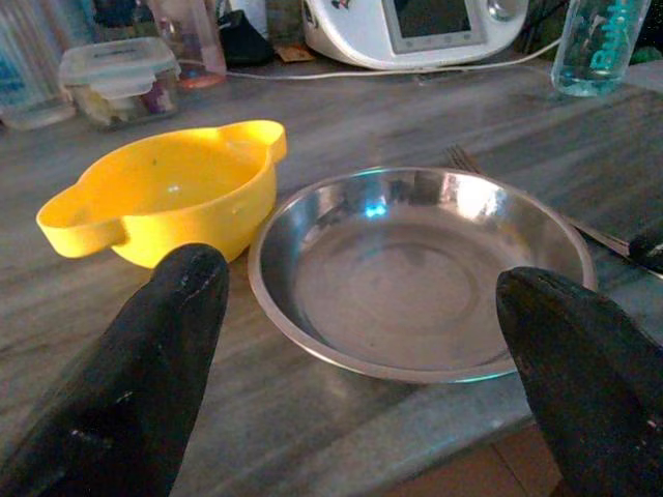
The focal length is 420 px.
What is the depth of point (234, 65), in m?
0.587
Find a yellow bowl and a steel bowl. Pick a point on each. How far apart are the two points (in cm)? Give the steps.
Yellow bowl: at (169, 191), depth ≈ 27.1 cm
Steel bowl: at (376, 266), depth ≈ 23.6 cm
Gap in the image plane ≈ 13.8 cm
Depth gap = 27.1 − 23.6 = 3.5 cm
Distance = √(gap in the image plane² + depth gap²) = √(13.8² + 3.5²) = 14.2 cm
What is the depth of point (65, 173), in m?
0.364
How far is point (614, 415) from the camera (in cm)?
6.2
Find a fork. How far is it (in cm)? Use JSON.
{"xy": [643, 251], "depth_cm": 21.9}
